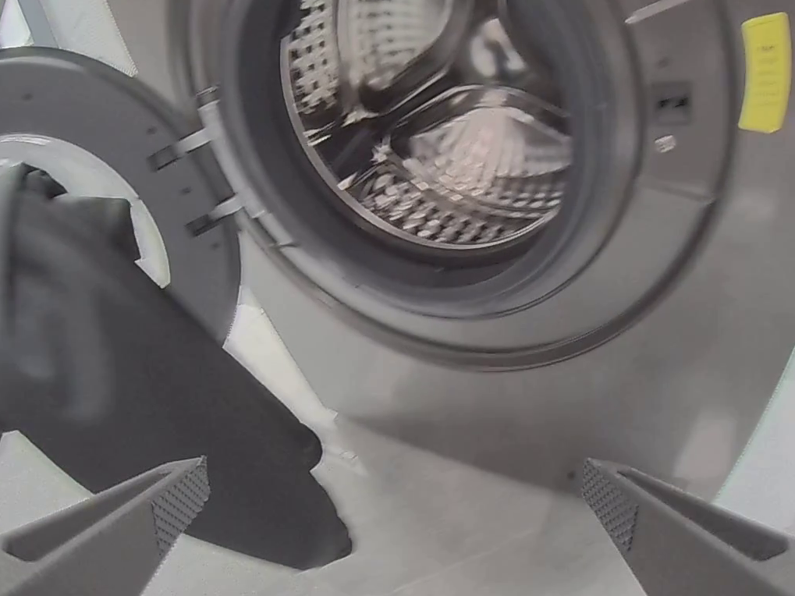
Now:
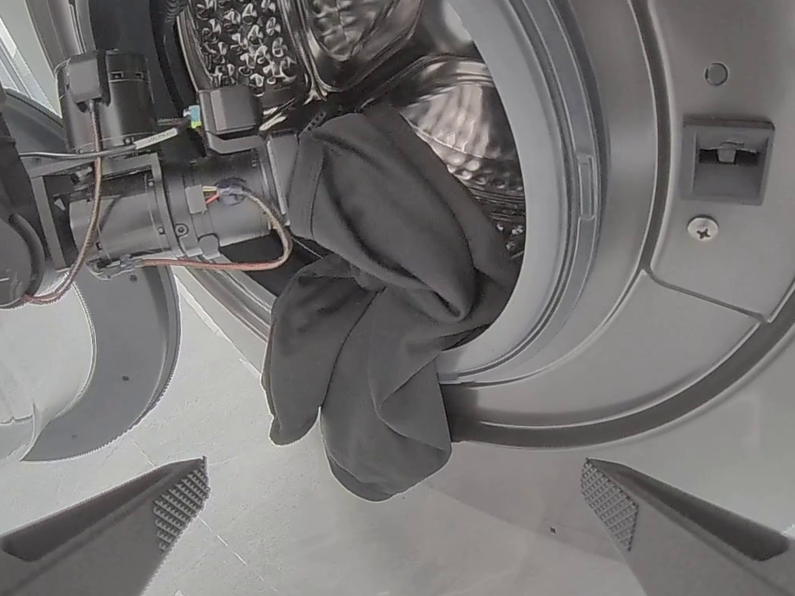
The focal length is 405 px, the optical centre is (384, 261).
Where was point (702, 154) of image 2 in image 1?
[660, 103]
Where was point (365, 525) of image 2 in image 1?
[391, 502]
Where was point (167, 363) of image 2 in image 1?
[224, 331]
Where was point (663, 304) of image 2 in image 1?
[650, 198]
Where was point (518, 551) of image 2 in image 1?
[538, 512]
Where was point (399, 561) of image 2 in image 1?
[426, 530]
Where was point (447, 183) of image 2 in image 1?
moved
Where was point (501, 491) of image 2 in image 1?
[526, 439]
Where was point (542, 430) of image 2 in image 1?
[571, 340]
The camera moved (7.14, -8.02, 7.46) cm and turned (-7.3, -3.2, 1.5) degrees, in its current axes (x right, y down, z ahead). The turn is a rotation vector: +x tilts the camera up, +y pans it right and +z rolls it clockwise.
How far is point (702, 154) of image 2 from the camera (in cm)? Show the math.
Match in image 1: (660, 103)
Lens distortion: too large to triangulate
Estimated depth ≈ 8.3 cm
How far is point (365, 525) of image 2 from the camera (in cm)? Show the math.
Match in image 1: (391, 502)
Lens distortion: too large to triangulate
Estimated depth ≈ 47.3 cm
